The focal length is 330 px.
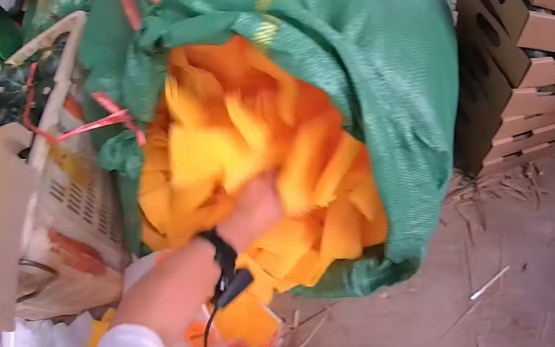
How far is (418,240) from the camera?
0.405 meters

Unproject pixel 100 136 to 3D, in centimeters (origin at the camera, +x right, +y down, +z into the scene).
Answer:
(-37.2, -8.1, 62.8)

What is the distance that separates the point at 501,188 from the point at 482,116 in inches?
7.46

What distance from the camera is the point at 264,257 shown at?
1.813 ft

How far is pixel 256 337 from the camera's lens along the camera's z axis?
0.563 metres

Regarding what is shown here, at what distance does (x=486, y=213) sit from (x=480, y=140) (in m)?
0.155

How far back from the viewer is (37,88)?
21.91 inches

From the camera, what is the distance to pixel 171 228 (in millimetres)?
563

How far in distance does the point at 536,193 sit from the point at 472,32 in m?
0.386

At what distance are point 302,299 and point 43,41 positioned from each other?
90.3cm

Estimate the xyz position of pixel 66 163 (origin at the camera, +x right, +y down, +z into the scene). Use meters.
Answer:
(-0.376, -0.024, 0.506)

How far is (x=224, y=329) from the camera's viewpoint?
1.886ft

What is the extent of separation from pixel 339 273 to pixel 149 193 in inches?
13.82

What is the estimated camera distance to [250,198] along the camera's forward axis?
469 millimetres

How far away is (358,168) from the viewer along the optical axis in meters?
0.404

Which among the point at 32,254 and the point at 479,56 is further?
the point at 479,56

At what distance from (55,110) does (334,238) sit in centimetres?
52.3

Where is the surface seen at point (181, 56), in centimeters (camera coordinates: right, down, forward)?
(-15.3, -18.4, 48.7)

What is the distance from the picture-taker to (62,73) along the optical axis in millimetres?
518
